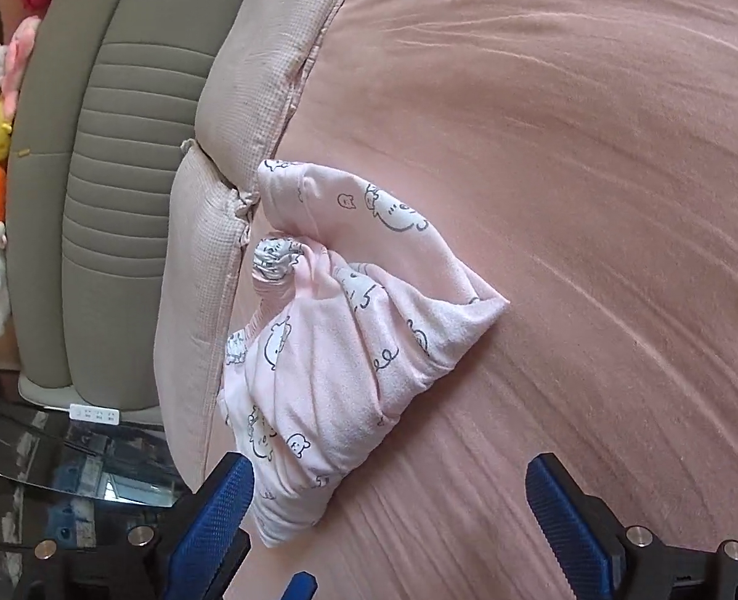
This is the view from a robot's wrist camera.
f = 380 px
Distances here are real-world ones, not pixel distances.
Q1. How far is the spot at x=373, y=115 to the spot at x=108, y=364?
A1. It comes to 102.6 cm.

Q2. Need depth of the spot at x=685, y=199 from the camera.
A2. Close to 7.2 cm.

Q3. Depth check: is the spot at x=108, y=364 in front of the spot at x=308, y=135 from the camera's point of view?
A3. Nope.

